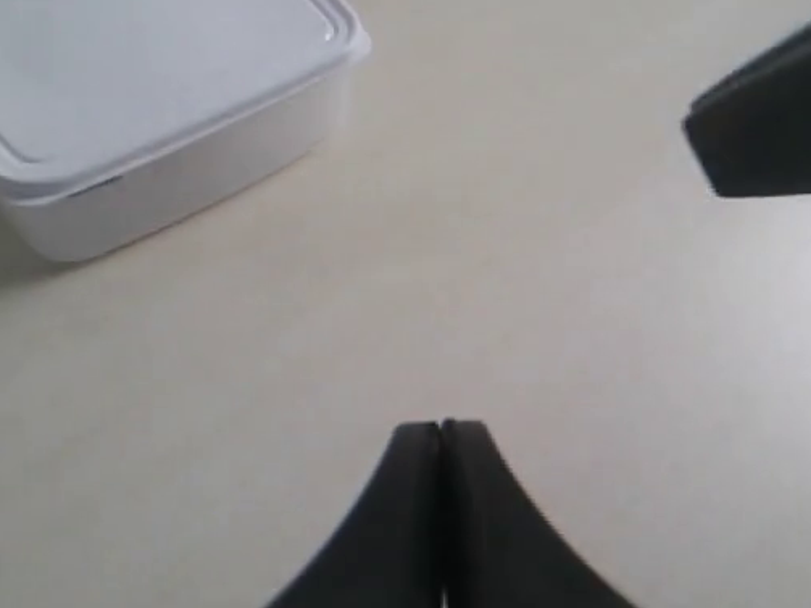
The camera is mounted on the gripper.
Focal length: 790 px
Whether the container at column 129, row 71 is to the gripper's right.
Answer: No
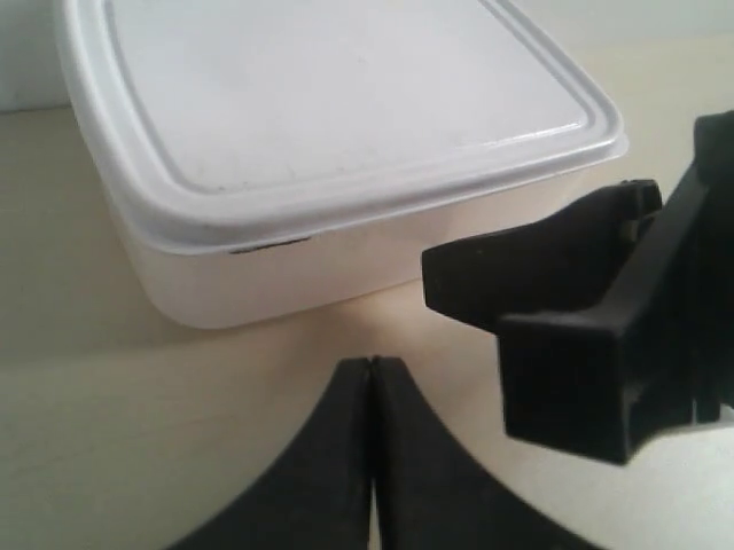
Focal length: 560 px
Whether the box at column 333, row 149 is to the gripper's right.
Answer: No
